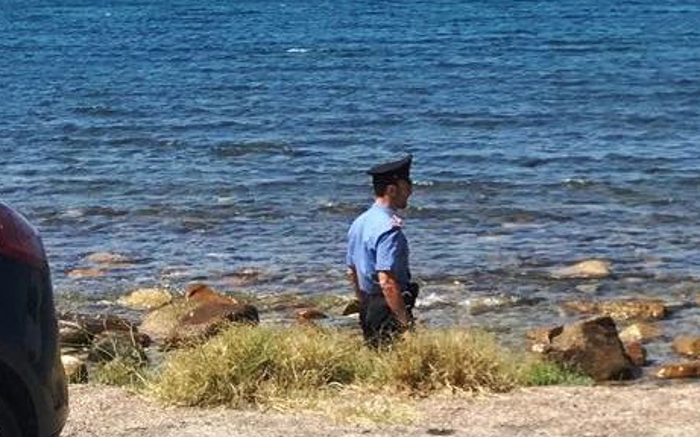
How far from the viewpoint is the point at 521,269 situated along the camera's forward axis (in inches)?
674

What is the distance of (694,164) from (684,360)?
12.1m

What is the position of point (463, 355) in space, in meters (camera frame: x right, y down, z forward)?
(0.61, 0.74, 9.34)

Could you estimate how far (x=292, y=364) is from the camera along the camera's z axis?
9.20 m

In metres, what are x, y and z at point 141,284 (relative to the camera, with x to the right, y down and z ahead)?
(-2.02, 0.64, 16.81)

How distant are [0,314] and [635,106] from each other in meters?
28.8

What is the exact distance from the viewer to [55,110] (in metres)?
35.6

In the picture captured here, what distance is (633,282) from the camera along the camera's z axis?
53.9 feet

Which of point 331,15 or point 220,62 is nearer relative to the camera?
point 220,62

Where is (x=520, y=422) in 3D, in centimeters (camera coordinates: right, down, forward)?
(82, 99, 844)

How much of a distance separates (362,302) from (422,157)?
1587 centimetres

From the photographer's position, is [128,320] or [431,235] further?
[431,235]

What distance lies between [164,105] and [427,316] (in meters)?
21.9

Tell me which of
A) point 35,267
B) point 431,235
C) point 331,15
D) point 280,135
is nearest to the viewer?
point 35,267

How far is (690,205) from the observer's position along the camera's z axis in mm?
21091

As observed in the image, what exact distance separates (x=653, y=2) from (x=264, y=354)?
69609 millimetres

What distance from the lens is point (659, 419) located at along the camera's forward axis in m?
8.54

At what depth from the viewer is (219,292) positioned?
53.1ft

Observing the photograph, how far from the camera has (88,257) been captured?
1835 centimetres

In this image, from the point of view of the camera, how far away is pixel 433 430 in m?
8.15

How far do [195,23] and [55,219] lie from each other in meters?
52.1

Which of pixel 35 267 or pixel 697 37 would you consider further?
pixel 697 37

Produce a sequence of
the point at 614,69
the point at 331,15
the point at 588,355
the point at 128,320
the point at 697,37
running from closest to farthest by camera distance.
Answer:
the point at 588,355, the point at 128,320, the point at 614,69, the point at 697,37, the point at 331,15
